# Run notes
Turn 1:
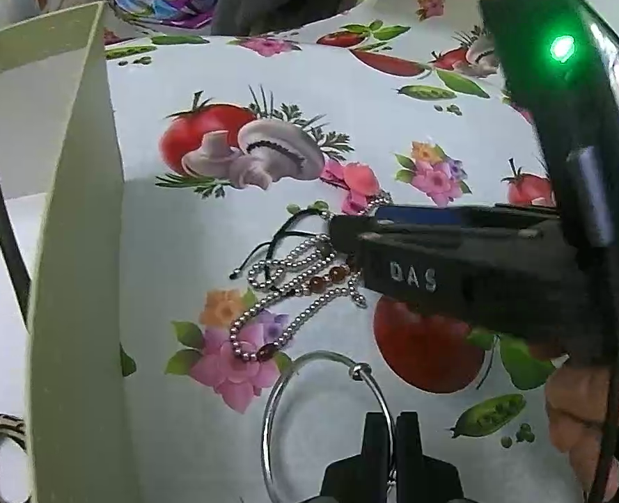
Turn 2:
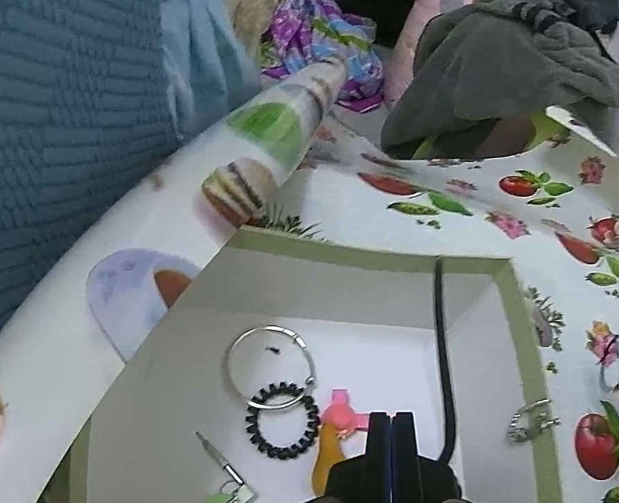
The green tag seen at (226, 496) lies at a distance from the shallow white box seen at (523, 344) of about 21.4 cm.
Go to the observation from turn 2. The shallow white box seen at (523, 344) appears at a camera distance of 23.2 cm.
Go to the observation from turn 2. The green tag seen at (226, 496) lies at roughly 24.1 cm from the camera.
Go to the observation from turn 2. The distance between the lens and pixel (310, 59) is 120.4 cm.
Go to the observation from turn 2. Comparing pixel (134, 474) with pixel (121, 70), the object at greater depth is pixel (121, 70).
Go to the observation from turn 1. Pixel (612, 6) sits 42.1 cm from the camera.
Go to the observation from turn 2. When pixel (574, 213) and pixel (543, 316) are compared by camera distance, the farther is pixel (574, 213).
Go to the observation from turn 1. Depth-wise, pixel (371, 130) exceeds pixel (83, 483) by 20.8 cm.
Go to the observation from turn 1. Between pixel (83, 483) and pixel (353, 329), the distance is 14.9 cm.
